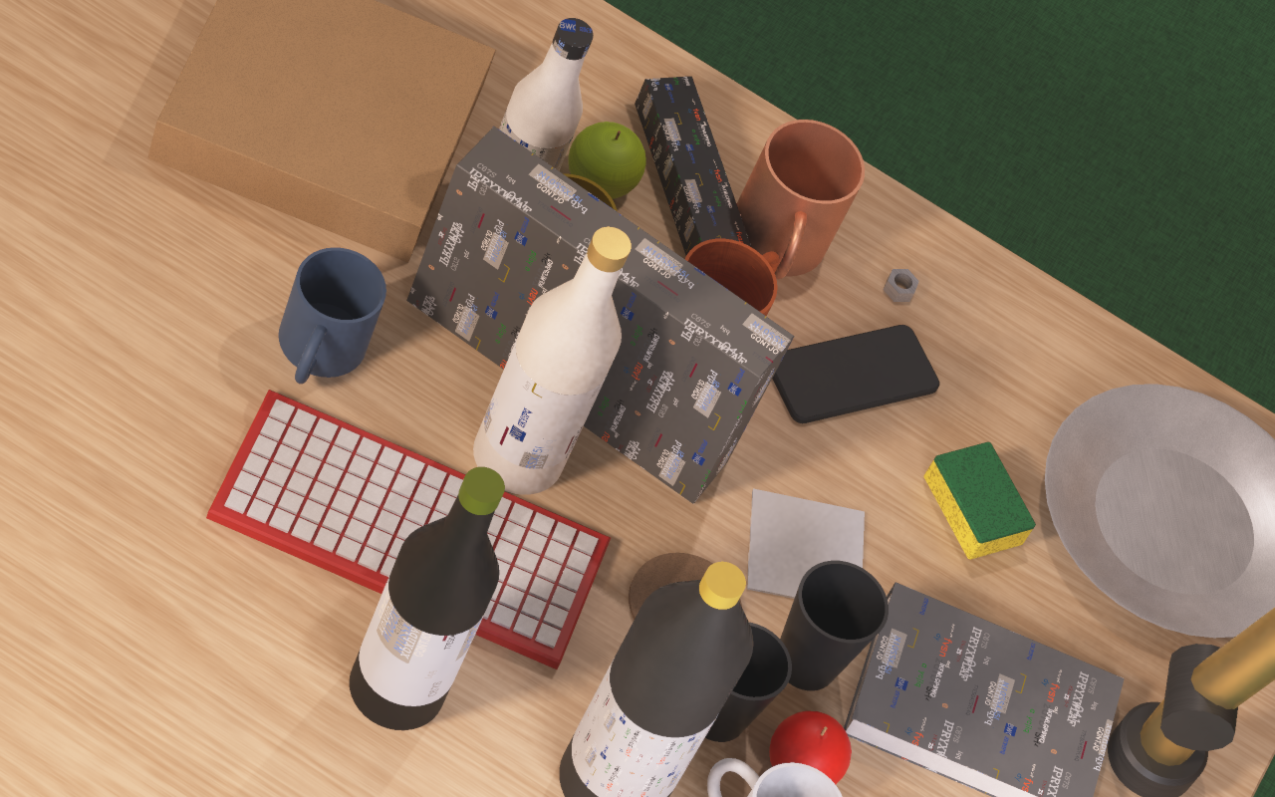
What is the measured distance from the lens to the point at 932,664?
2.84 metres

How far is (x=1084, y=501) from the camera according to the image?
2.99m

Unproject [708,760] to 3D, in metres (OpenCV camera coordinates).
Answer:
(0.056, 0.285, 2.763)

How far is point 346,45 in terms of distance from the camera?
9.824 ft

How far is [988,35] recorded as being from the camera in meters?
4.13

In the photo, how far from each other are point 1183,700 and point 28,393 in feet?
3.10

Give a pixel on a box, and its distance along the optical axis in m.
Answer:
[688,162], 3.043 m

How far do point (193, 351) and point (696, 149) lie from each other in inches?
19.44

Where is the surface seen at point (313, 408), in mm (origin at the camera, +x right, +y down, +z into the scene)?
(-261, 8, 2830)

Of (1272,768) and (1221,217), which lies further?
(1221,217)

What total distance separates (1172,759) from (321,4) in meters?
0.96

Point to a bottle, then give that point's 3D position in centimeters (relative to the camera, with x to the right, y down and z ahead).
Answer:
[555,373], at (-6.3, -2.0, 271.2)

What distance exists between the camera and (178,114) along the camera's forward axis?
9.538 ft

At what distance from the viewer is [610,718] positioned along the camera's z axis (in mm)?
2603

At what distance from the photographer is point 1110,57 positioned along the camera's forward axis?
13.661 ft

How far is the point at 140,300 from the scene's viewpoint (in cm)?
286.0

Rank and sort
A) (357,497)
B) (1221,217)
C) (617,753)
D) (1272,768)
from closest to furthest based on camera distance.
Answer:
(617,753) → (357,497) → (1272,768) → (1221,217)

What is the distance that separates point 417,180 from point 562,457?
28.2cm

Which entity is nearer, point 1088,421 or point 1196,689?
point 1196,689
